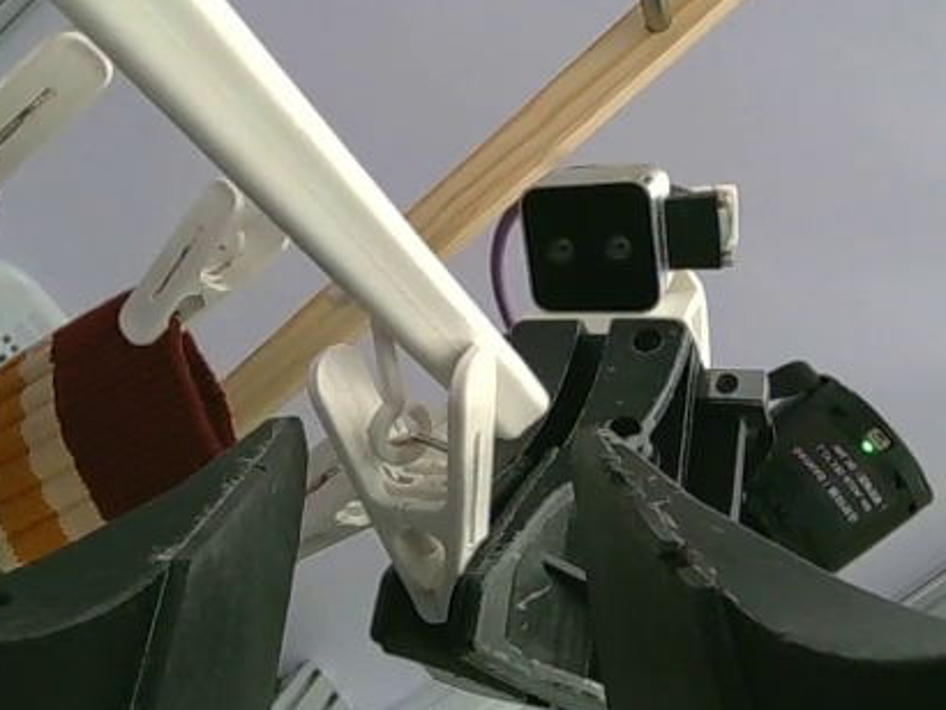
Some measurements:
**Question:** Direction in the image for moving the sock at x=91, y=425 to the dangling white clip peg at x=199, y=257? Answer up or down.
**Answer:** up

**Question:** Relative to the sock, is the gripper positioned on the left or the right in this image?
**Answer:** right

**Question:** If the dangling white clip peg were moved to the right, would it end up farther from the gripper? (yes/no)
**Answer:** no

